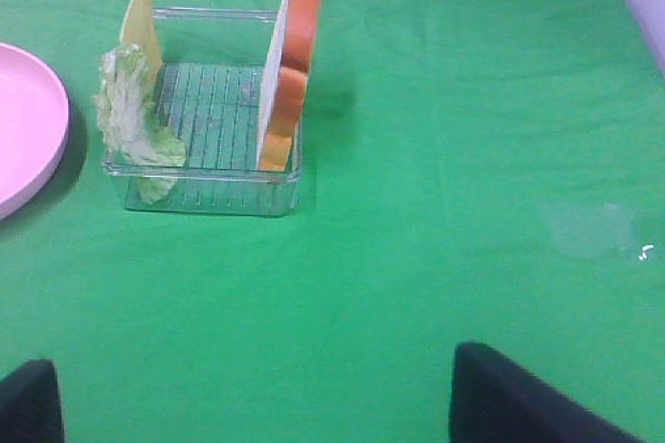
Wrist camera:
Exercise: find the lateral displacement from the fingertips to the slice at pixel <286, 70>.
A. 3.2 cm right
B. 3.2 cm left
A. 3.2 cm right
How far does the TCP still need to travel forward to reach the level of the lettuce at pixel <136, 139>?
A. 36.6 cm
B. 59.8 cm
A. 36.6 cm
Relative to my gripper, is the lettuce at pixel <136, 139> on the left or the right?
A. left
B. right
A. left
